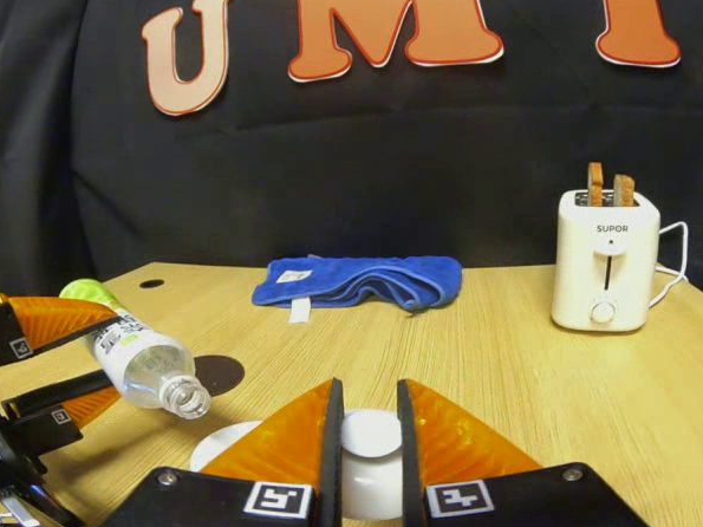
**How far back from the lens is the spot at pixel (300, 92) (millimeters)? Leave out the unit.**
560

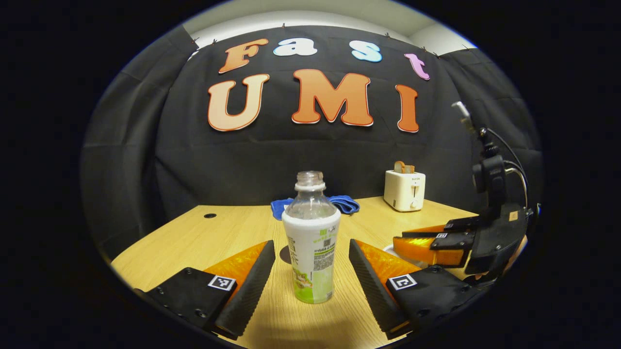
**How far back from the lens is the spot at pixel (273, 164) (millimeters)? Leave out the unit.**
647

